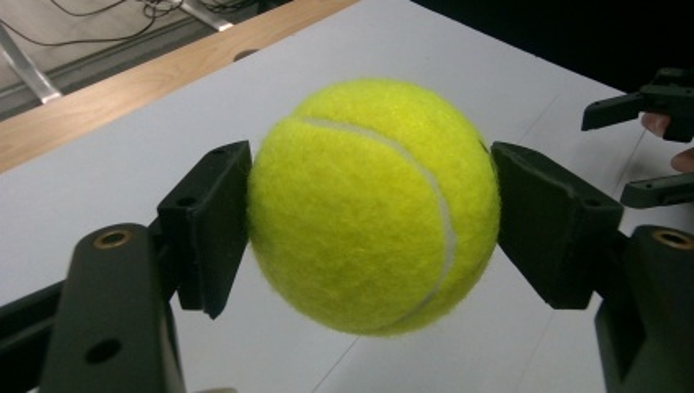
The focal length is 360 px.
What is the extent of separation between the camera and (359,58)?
16.68 inches

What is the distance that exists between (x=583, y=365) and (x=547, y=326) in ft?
0.094

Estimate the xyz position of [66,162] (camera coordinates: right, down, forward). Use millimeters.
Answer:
(-238, -28, 299)

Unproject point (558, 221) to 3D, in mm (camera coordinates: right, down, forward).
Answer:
(49, 6, 80)

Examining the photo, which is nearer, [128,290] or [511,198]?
[128,290]

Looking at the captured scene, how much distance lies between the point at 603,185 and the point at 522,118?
102 millimetres

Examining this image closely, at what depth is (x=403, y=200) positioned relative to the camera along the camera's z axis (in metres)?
0.078

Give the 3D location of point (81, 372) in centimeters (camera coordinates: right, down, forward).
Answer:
(-3.5, 2.3, 4.6)

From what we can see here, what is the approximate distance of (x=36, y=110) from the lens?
0.363m

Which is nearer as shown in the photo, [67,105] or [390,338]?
[390,338]

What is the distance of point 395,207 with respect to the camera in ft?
0.256

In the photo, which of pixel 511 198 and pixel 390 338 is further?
pixel 390 338

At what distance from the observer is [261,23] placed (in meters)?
0.497

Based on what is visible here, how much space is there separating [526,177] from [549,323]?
19.9cm

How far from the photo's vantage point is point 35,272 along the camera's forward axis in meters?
0.238

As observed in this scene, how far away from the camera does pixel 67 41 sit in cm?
152.0

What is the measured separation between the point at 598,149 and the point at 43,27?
2125 millimetres

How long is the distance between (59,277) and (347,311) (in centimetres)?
24.5

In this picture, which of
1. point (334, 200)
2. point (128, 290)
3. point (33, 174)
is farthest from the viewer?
point (33, 174)

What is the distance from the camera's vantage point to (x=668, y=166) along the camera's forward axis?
34.6 centimetres

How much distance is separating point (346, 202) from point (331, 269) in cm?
1.7

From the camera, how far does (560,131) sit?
1.208 feet

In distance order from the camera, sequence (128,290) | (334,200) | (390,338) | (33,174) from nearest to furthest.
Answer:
(128,290)
(334,200)
(390,338)
(33,174)
